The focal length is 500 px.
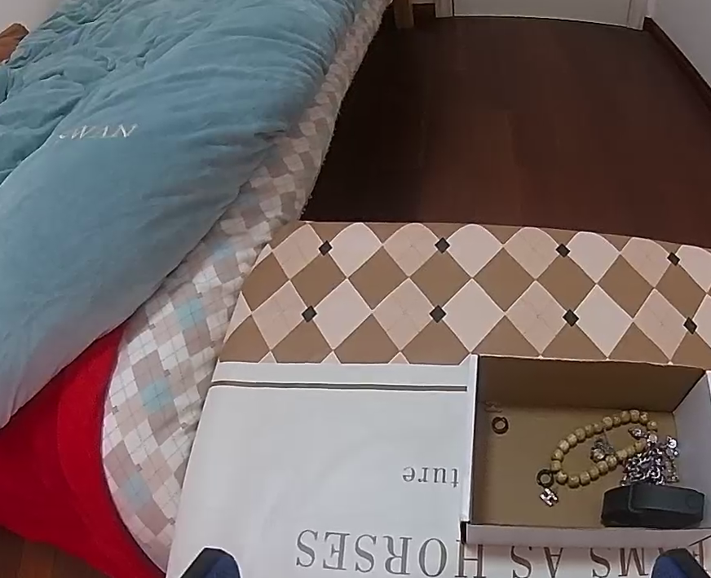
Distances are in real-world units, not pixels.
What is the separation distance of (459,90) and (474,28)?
612mm

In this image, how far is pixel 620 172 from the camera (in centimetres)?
120.1

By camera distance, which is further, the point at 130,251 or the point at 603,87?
the point at 603,87

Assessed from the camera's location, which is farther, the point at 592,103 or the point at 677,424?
the point at 592,103

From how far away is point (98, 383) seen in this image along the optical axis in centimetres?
41.1

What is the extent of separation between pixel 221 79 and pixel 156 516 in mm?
461

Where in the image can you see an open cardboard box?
[480,459]

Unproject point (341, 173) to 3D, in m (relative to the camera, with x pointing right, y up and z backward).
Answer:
(-0.045, 0.318, -1.350)

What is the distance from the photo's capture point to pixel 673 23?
1.56m

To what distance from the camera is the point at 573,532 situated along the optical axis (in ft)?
0.84

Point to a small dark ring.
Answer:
(498,424)

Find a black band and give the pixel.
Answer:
[653,505]

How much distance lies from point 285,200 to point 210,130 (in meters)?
0.15

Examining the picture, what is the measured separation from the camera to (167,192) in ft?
1.51

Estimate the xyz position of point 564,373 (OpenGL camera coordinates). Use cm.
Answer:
(14.9, -5.7, -33.1)

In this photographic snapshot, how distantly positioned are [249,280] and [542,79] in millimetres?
1463

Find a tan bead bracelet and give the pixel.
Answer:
(590, 447)

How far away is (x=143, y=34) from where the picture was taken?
965mm

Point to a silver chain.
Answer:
[653, 461]

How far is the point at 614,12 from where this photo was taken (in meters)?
1.82

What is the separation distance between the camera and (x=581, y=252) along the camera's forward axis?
1.525 feet

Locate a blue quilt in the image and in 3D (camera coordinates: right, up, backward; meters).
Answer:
(72,179), at (-0.273, 0.119, -0.423)

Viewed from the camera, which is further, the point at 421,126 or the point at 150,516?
the point at 421,126
